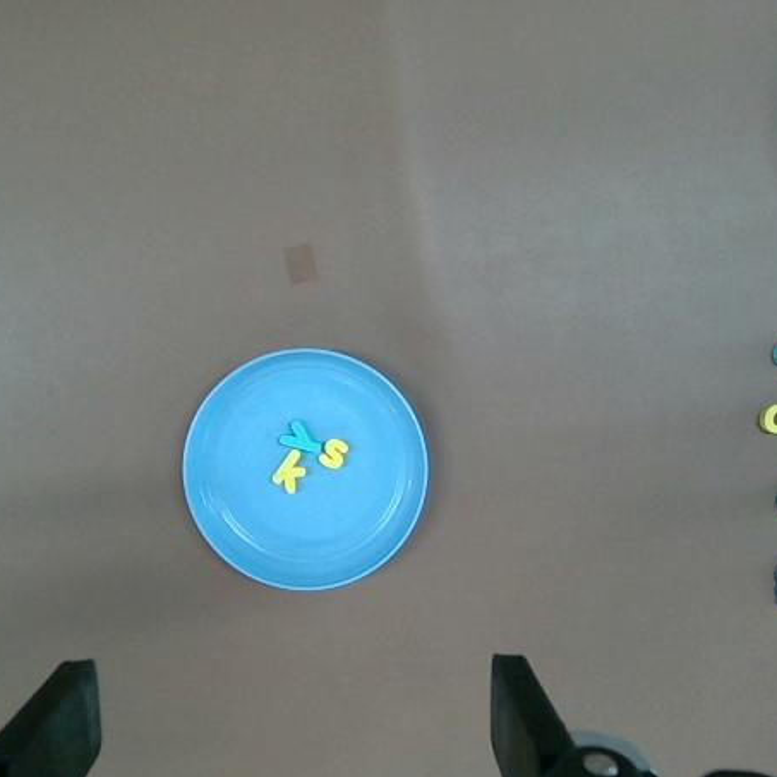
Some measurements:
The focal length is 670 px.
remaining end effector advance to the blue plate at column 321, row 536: 39 cm
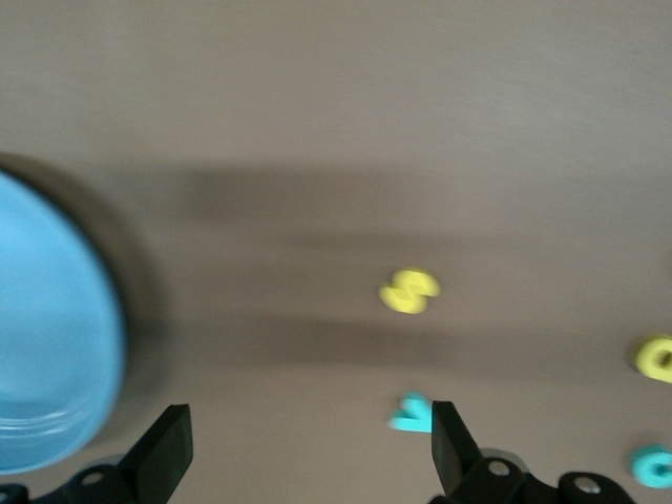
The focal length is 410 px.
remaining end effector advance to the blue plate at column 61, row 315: 7 cm
